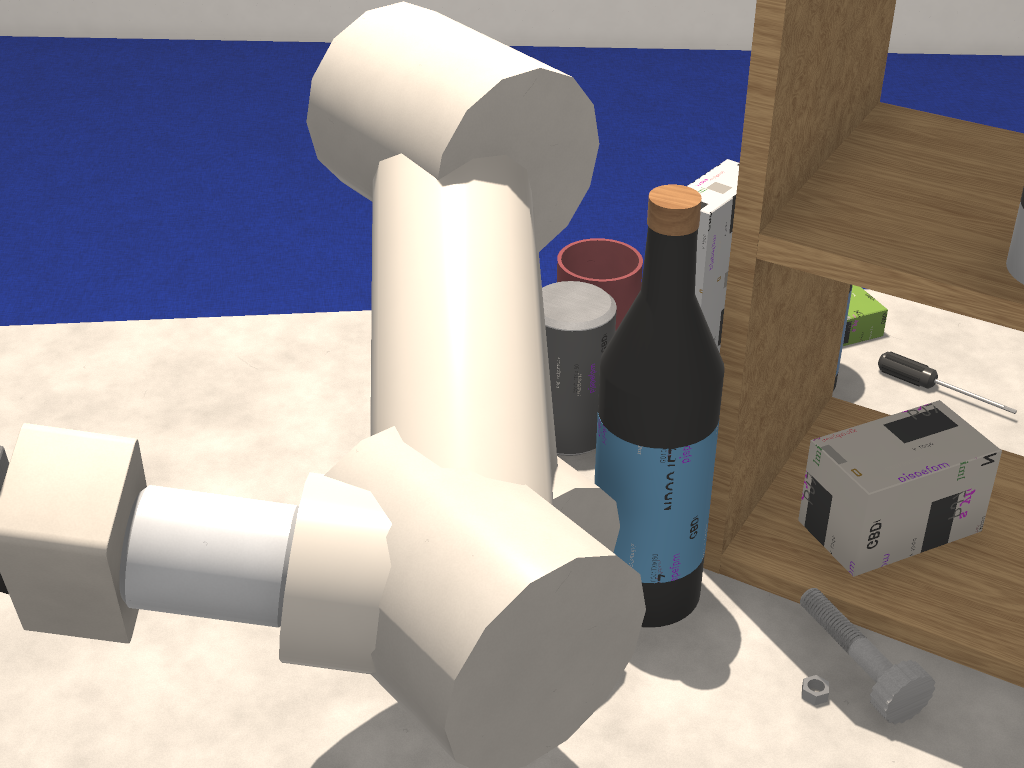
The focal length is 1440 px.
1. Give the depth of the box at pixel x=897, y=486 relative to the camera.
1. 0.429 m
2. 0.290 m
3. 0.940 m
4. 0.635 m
3
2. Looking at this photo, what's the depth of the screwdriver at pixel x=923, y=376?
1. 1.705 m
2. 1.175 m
2
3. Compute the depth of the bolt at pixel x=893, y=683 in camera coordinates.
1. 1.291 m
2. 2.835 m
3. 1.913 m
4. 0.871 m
4
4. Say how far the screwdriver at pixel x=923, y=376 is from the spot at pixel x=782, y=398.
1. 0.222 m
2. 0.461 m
1
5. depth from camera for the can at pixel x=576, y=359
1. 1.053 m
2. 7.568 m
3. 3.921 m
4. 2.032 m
1
